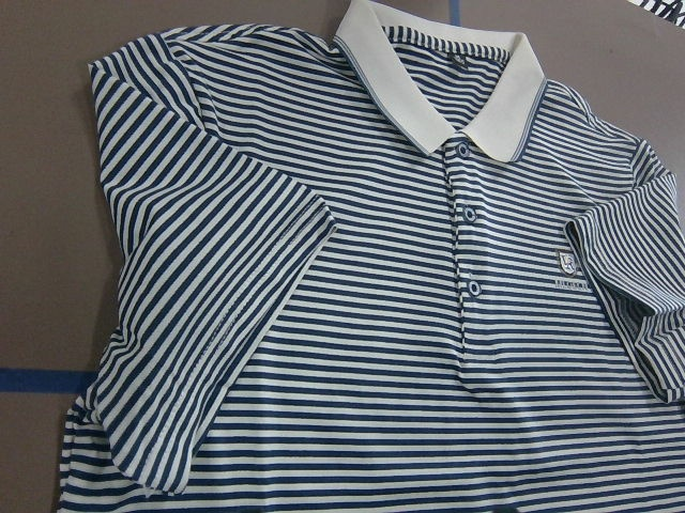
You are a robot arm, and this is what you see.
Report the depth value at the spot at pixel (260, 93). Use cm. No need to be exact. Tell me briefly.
It's roughly 30 cm from the lens.
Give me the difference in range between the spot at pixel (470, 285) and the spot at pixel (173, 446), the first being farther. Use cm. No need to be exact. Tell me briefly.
Estimated 11 cm.
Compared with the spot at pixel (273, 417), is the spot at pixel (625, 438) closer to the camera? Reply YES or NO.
NO
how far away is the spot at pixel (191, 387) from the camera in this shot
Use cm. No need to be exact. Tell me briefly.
It's roughly 23 cm from the lens.
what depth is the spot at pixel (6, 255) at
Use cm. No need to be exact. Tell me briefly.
About 22 cm from the camera.
